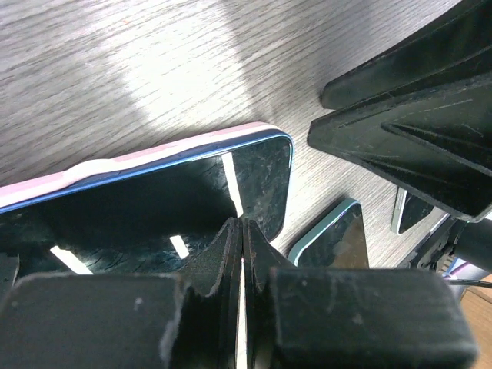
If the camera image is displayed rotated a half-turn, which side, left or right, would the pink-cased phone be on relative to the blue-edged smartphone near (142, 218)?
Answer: right
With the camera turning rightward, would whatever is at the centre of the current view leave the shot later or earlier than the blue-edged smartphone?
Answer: later
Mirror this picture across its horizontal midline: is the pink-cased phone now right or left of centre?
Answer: left
